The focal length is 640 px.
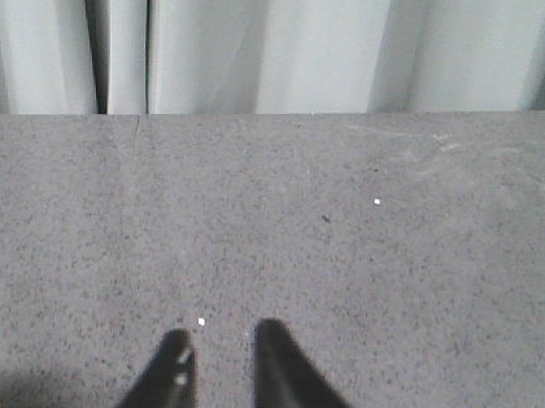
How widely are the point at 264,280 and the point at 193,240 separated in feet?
0.227

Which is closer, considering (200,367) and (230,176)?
(200,367)

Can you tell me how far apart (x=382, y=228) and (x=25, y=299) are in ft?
0.913

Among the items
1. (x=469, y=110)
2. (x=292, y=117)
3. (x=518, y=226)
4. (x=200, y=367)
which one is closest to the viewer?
(x=200, y=367)

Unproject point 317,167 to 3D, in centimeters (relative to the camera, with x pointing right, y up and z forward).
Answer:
(4.1, 3.4, 59.5)

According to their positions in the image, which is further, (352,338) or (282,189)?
(282,189)

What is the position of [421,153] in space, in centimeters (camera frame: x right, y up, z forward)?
(14.2, 4.9, 62.8)

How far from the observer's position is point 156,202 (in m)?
0.534

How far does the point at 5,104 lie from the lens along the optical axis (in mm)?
673

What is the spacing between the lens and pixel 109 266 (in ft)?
1.521

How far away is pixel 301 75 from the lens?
0.690 metres

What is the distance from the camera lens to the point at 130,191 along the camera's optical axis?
21.49 inches

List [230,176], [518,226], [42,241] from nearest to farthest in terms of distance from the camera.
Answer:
[42,241], [518,226], [230,176]

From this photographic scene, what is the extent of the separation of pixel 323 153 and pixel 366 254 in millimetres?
151

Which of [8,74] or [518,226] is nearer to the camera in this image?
[518,226]

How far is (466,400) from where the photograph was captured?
1.278 ft

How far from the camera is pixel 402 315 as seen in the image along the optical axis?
0.444m

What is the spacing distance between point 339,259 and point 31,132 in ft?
1.097

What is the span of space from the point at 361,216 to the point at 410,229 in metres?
0.040

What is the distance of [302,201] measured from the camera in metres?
0.550

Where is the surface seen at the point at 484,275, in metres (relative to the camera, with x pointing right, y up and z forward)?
(0.154, -0.052, 0.485)

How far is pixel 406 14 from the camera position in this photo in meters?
0.660

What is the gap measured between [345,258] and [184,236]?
125 millimetres
